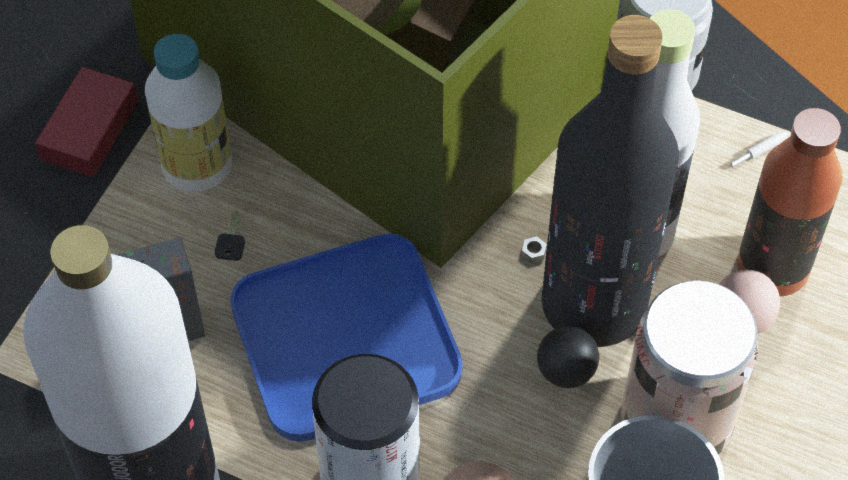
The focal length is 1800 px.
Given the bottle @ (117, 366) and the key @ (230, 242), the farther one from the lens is the key.
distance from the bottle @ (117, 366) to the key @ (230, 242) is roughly 0.3 meters
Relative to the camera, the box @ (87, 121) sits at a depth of 1.3 meters.
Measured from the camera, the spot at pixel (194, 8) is 1.3 meters away.
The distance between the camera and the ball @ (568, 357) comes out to 1.2 meters.
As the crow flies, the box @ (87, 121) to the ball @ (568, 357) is 0.4 meters.
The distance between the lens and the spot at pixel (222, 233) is 1.3 meters.
